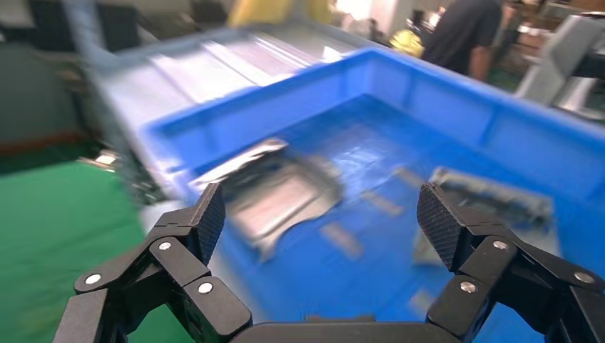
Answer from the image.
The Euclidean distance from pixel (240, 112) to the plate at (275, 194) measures 11.3 cm.
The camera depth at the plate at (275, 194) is 32.1 cm.
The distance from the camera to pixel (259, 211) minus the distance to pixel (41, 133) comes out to -167.6 cm.
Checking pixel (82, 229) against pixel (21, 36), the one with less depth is pixel (82, 229).
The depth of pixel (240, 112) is 36.7 cm.
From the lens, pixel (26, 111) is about 187.6 cm away.
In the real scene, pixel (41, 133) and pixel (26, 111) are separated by 15.8 cm, point to point.
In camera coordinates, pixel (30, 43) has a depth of 168.9 cm.
